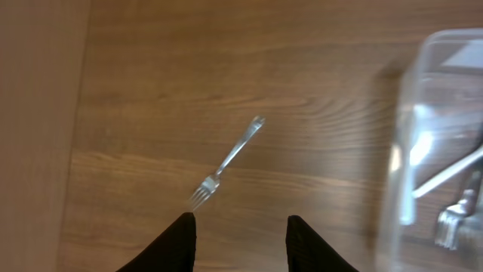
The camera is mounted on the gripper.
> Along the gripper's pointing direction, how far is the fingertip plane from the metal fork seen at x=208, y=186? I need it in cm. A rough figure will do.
27 centimetres
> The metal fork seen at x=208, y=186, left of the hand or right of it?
left
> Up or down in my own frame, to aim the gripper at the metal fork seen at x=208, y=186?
down
